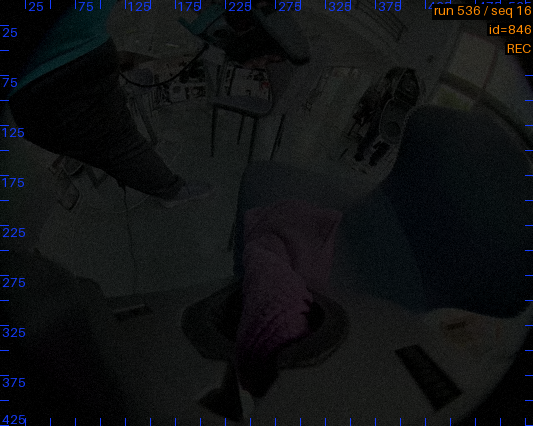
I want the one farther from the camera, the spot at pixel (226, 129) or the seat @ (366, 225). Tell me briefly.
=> the spot at pixel (226, 129)
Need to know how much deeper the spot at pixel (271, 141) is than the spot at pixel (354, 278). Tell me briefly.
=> About 109.3 cm further away.
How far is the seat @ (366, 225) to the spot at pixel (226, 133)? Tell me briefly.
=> Approximately 140.9 cm.
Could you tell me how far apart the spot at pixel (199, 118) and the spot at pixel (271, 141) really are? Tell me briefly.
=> Around 108.2 cm, point to point.
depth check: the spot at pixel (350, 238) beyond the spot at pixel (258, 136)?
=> No.
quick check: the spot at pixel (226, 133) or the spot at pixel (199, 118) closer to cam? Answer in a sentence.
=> The spot at pixel (226, 133) is the nearer one.
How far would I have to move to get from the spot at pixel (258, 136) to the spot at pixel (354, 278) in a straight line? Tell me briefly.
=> 143.3 cm
